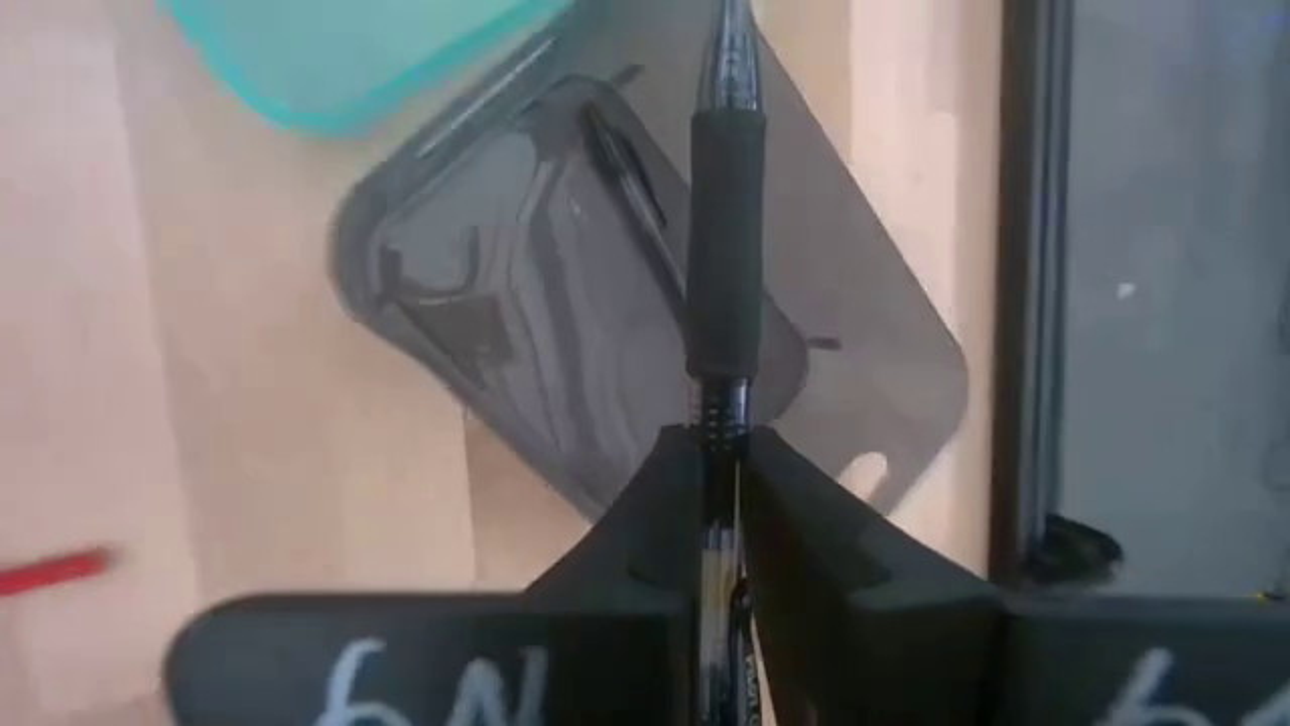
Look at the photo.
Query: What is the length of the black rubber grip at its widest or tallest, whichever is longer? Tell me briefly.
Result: Roughly 3.8 cm at its longest.
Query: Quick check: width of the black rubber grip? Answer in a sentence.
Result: It's about 1.0 cm across.
